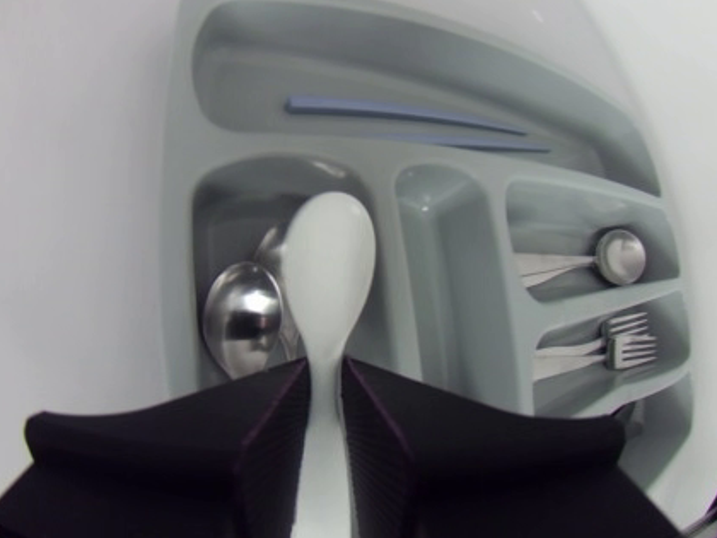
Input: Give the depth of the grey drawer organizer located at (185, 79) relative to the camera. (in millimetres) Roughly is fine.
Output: About 110 mm from the camera.
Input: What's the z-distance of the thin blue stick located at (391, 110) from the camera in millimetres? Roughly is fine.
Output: 187 mm or so.
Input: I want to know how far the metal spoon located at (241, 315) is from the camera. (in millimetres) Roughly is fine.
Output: Around 122 mm.
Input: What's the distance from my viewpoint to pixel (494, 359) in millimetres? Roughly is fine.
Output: 141 mm from the camera.
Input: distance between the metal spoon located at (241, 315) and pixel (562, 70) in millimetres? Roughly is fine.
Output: It comes to 240 mm.
